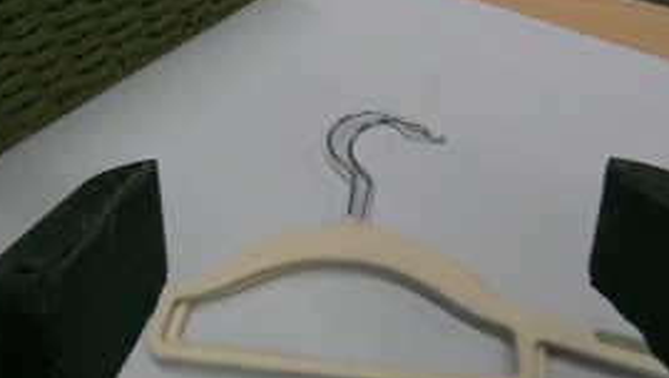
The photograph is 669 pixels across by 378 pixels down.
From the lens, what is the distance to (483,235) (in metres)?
0.252

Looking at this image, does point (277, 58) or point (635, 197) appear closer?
point (635, 197)

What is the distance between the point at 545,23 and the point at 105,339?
0.353 meters

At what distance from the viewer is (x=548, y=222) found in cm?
25.3

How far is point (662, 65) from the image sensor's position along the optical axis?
0.317 metres

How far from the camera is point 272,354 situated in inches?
8.70

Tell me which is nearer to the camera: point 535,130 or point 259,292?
point 259,292

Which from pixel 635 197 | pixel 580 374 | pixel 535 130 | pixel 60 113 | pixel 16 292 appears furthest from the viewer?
pixel 60 113

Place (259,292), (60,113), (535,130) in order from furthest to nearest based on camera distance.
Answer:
(60,113)
(535,130)
(259,292)

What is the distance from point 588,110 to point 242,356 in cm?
22.4

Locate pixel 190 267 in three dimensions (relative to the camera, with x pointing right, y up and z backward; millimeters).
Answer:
(-67, -36, -254)

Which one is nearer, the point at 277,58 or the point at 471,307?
the point at 471,307

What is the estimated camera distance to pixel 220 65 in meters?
0.358

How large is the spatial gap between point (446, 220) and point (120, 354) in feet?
0.647

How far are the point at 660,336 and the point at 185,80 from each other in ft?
1.041

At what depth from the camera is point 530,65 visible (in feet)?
1.078

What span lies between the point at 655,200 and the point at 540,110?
9.14 inches

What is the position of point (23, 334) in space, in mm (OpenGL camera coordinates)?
(-37, -17, -65)

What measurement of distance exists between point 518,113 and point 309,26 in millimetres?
161

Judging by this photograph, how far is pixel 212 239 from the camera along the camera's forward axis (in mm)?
264

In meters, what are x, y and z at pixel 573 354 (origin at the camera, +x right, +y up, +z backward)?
(0.092, -0.064, -0.213)

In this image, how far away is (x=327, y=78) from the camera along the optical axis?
0.338m

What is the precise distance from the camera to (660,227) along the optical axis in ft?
0.275
